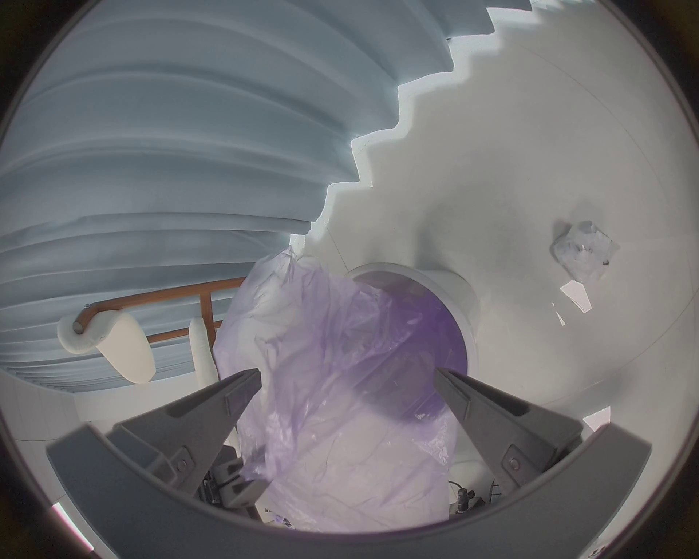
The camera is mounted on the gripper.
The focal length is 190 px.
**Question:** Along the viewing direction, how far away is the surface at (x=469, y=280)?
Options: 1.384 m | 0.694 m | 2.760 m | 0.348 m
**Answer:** 0.348 m

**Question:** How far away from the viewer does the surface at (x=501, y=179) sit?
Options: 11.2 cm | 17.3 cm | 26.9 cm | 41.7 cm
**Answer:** 26.9 cm

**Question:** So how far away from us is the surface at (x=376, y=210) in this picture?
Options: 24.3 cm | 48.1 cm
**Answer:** 48.1 cm

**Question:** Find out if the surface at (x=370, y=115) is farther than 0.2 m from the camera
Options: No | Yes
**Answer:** Yes

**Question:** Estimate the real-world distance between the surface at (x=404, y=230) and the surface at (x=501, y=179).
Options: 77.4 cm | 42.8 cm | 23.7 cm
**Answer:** 23.7 cm

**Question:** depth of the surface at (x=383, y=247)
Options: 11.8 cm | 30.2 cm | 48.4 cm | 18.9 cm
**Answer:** 48.4 cm

